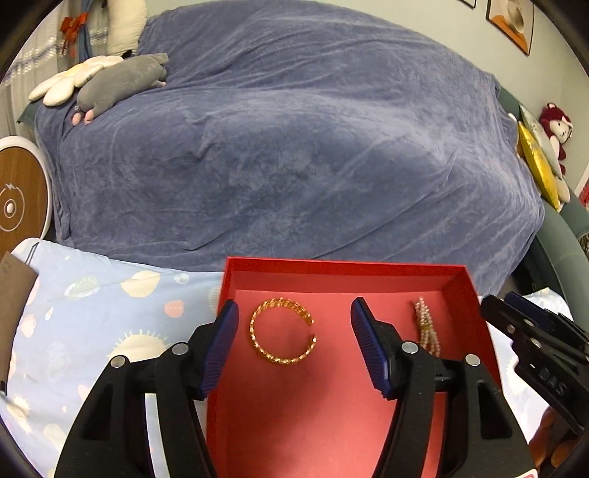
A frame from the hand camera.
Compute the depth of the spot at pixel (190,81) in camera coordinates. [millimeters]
668 mm
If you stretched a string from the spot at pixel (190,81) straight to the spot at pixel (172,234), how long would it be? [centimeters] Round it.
63 cm
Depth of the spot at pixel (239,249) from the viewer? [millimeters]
667 mm
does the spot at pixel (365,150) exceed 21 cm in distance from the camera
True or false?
true
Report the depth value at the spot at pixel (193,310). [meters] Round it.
0.19 m
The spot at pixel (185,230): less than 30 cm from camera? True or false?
false
